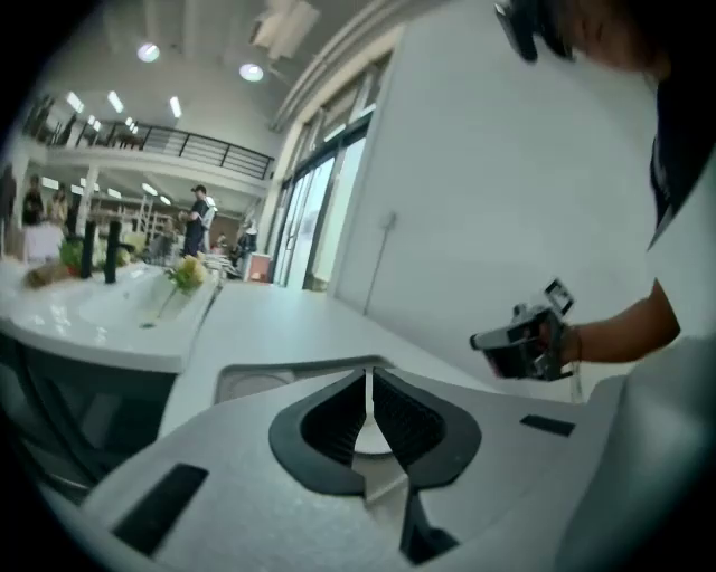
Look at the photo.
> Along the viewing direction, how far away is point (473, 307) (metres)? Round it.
0.56 metres
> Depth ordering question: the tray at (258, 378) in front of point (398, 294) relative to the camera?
yep
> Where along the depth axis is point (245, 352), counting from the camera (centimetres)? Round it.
31 centimetres
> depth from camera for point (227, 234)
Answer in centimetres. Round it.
404 centimetres
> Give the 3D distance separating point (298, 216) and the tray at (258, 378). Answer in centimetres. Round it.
285 centimetres
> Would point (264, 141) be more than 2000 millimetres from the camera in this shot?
yep
